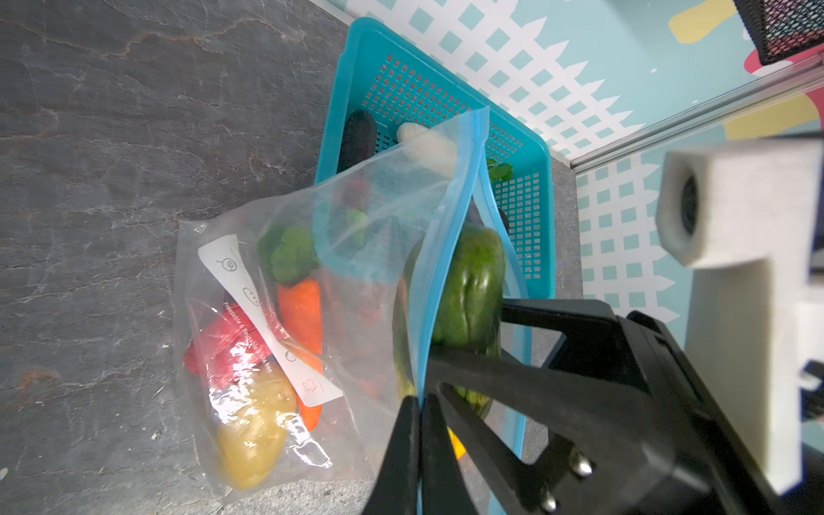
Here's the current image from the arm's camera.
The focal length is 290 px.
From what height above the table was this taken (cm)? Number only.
34.9
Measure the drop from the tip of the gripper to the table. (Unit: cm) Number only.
26.4
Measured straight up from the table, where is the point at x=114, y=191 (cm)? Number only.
0.0
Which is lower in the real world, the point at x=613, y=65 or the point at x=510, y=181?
point at x=510, y=181
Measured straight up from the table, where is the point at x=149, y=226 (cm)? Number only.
0.0
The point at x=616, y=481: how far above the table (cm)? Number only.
30.4
